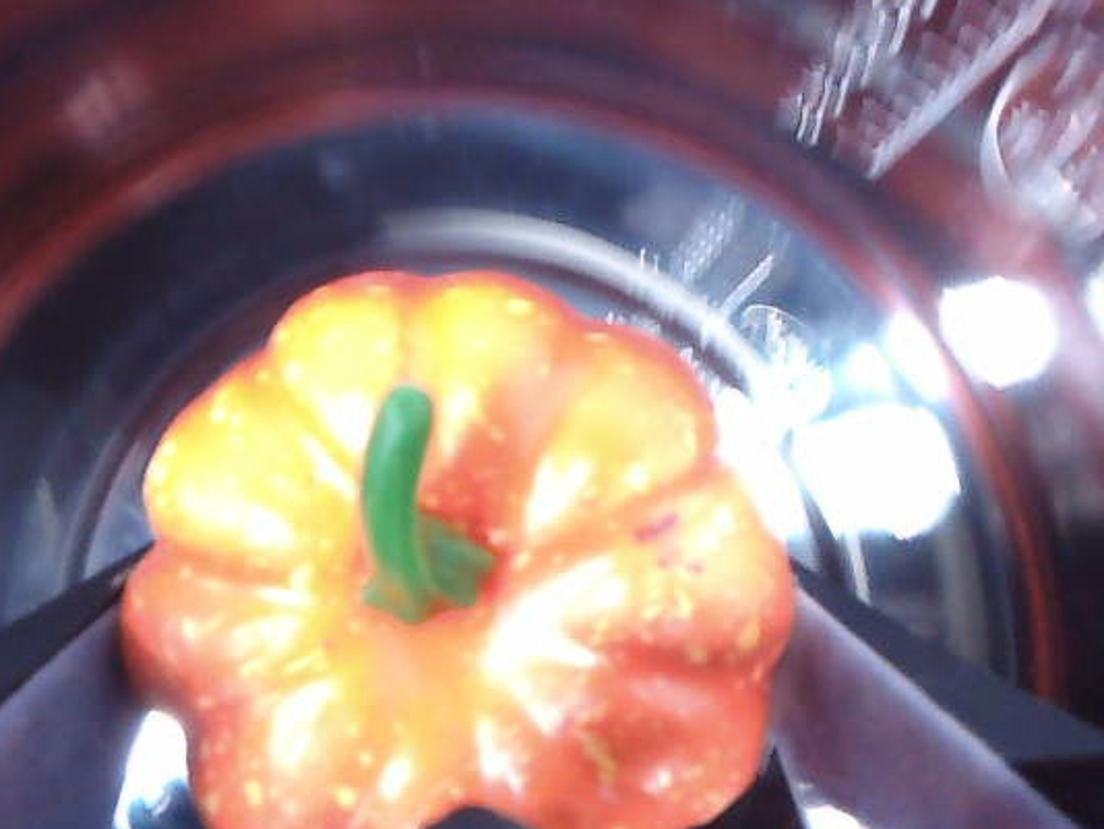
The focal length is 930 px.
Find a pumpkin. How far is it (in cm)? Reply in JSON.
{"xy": [453, 670], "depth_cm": 9.5}
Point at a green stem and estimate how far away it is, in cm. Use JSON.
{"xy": [404, 517], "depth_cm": 8.8}
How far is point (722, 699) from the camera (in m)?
0.096
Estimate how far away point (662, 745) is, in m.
0.093
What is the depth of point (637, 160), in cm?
17.4
